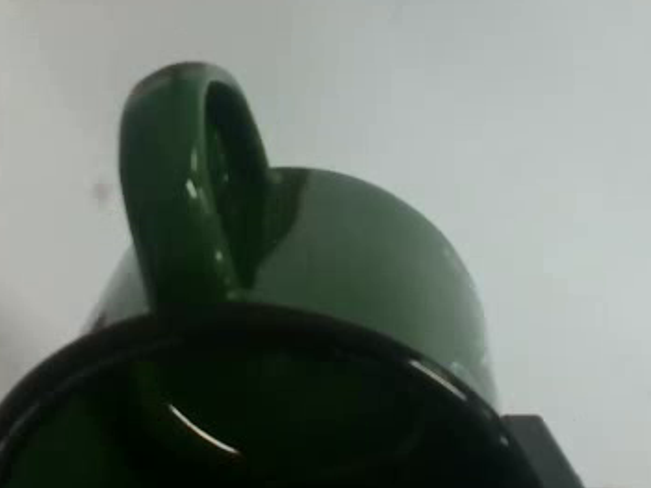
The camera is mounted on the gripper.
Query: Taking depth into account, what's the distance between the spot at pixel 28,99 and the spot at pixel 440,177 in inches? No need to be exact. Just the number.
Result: 6
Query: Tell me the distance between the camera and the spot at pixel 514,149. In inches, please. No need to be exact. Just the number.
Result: 16
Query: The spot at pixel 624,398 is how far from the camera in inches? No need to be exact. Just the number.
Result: 16
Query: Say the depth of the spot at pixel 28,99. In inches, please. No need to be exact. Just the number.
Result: 15
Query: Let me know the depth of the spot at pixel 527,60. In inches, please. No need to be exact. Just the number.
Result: 16
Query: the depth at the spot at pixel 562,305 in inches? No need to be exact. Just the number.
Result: 16
